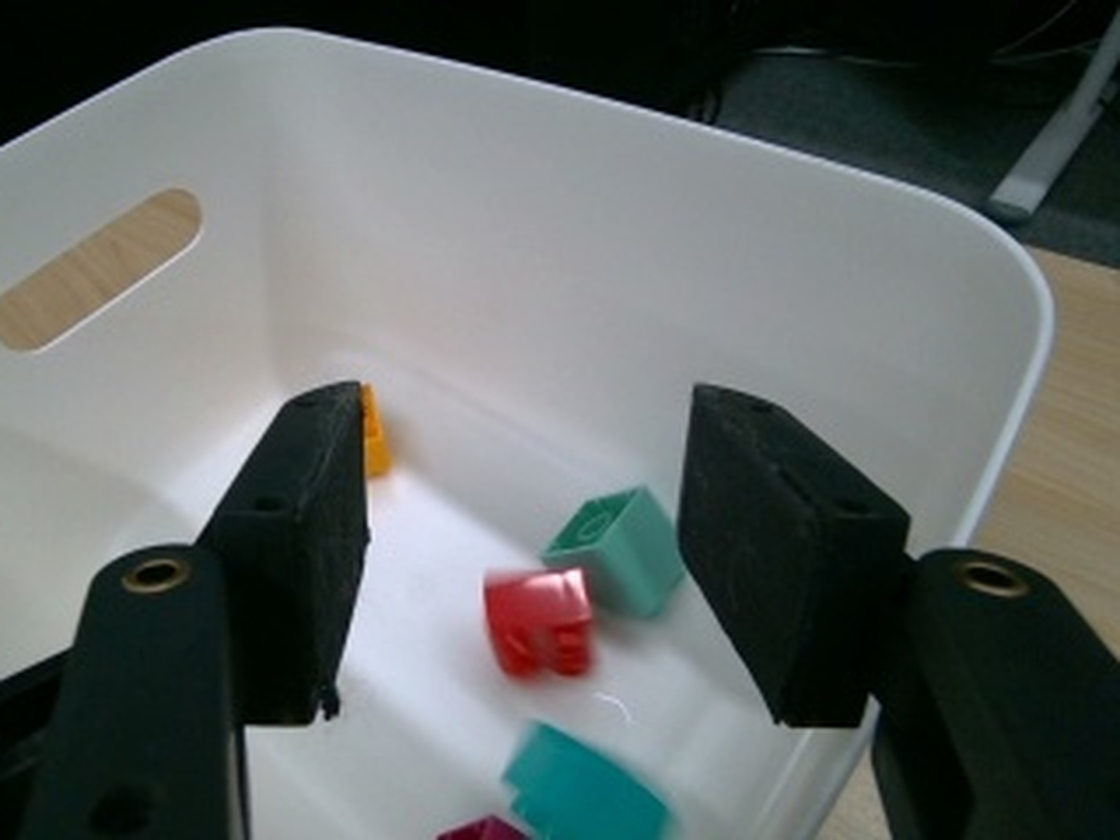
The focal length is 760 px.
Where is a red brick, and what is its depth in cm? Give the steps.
Location: (537, 621)
Edge pixels: (488, 627), (593, 622)
Apparent size = √((593 - 488)² + (627 - 622)²) = 105 px
True size ≈ 3.3 cm
Depth = focal length · true size / apparent size = 760 · 3.3 / 105 = 23.9 cm
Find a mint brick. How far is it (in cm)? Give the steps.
Location: (621, 544)
Edge pixels: (579, 512), (675, 589)
Apparent size = √((675 - 579)² + (589 - 512)²) = 123 px
True size ≈ 4.0 cm
Depth = focal length · true size / apparent size = 760 · 4.0 / 123 = 24.7 cm
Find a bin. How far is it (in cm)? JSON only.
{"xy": [845, 225], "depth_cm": 17.0}
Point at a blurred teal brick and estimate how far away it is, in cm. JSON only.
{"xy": [582, 789], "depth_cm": 20.6}
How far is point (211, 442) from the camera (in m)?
0.325
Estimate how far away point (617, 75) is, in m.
1.436
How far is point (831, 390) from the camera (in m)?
0.198
